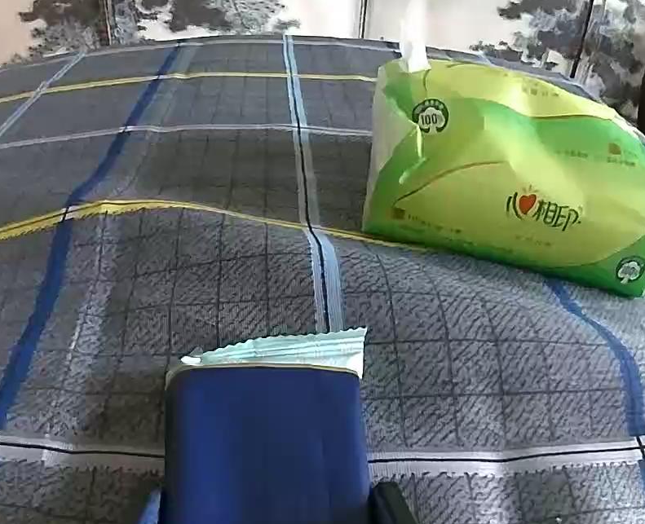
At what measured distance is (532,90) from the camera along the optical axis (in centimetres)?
19.6

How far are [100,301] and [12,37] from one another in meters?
0.967

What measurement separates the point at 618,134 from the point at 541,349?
0.108 m

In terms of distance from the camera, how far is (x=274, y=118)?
1.006 feet

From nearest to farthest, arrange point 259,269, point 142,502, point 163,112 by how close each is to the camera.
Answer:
point 142,502 < point 259,269 < point 163,112

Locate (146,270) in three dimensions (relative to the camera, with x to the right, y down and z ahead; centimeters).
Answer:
(-6.4, 0.2, 17.6)

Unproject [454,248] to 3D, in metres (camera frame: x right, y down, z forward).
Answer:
(0.054, -0.007, 0.204)

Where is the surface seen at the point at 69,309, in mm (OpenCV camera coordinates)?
(-90, 14, 163)

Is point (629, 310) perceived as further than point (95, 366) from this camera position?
Yes

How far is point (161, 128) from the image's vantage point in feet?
0.950

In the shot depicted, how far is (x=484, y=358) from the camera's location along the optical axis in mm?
152

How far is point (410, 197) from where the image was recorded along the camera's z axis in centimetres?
19.2

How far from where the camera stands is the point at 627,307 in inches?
7.76

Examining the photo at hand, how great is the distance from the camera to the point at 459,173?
185mm

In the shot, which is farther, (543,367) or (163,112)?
(163,112)

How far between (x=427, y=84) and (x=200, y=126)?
0.488 feet

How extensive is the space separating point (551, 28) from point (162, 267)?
3.632 feet

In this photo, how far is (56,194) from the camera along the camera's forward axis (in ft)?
0.734

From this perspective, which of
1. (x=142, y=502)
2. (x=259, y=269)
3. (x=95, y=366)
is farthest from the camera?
(x=259, y=269)

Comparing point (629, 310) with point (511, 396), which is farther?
point (629, 310)

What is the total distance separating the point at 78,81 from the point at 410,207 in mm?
330

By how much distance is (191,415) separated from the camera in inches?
4.58

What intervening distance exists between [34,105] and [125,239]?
0.239 meters
